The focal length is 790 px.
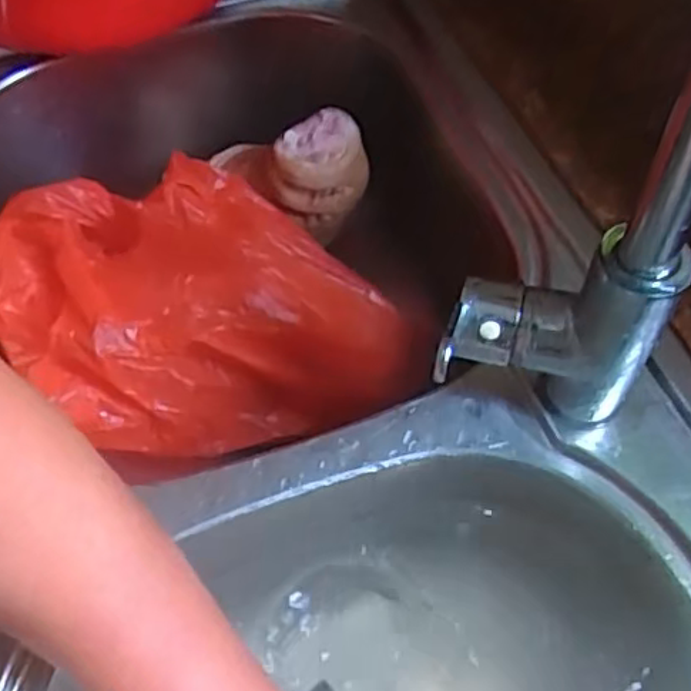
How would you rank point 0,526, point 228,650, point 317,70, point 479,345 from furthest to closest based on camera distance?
point 317,70 > point 479,345 > point 228,650 > point 0,526

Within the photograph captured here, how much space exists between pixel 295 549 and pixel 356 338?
0.530ft

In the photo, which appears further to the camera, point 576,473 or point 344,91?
point 344,91

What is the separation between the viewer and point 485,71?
574mm

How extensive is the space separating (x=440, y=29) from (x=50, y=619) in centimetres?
48.4

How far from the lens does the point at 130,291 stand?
49.3cm

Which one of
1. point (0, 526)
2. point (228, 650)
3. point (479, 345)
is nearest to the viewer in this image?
point (0, 526)

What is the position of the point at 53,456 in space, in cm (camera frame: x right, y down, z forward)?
(-10.3, 3.9, 27.8)

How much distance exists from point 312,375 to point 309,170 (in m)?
0.157

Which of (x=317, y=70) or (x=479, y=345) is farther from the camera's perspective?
(x=317, y=70)

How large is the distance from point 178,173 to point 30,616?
1.147 ft

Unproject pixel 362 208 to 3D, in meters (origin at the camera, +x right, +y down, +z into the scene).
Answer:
(0.017, -0.135, 0.784)

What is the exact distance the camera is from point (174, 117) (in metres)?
0.732

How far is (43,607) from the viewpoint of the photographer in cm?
27.9

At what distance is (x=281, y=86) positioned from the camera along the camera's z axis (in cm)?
69.0

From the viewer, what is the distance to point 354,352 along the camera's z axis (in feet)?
1.788

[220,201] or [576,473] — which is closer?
[576,473]

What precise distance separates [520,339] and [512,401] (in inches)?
2.58

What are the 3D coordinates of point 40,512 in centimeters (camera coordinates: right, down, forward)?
(-10.3, 5.6, 26.5)

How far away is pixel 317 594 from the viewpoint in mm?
440

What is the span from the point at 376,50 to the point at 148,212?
0.224m

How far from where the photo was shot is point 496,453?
16.57 inches

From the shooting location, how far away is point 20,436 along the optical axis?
0.884 ft
